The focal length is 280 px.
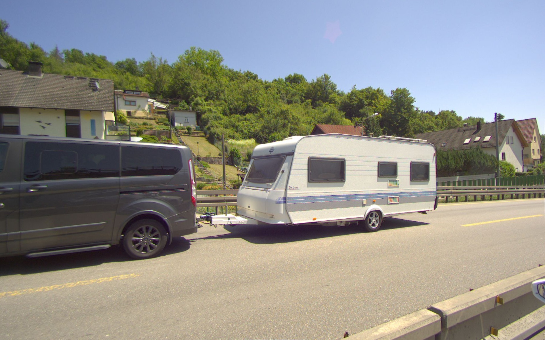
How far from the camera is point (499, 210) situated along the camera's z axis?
11604 mm

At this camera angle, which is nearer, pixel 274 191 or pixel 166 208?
pixel 166 208

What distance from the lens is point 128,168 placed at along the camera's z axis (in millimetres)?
4746

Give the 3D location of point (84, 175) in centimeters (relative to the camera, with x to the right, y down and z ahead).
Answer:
(-307, 6, 452)

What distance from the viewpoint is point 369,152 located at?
24.0ft

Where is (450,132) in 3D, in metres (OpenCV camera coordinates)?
(34.94, -7.55, 55.35)

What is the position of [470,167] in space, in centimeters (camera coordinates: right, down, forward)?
(2441, -53, 3478)

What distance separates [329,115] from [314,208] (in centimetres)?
6853

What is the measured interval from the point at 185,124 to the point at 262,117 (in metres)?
16.1

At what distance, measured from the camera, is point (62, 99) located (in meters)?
27.8

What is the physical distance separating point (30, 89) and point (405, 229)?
35.7 metres

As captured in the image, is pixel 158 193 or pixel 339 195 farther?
pixel 339 195

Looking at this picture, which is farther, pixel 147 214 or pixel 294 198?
pixel 294 198

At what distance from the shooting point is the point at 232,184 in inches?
223

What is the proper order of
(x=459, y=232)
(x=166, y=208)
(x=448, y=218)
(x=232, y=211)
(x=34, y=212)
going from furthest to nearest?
(x=448, y=218), (x=459, y=232), (x=232, y=211), (x=166, y=208), (x=34, y=212)

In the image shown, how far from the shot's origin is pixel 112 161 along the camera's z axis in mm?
4599

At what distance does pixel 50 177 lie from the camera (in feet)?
14.1

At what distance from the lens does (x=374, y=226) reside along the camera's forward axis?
7.84 metres

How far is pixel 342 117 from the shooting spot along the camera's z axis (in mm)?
76062

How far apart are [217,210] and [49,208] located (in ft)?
8.39

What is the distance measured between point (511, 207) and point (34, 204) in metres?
16.9

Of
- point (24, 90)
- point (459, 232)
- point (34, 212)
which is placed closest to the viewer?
point (34, 212)

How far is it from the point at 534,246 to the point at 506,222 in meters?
3.40
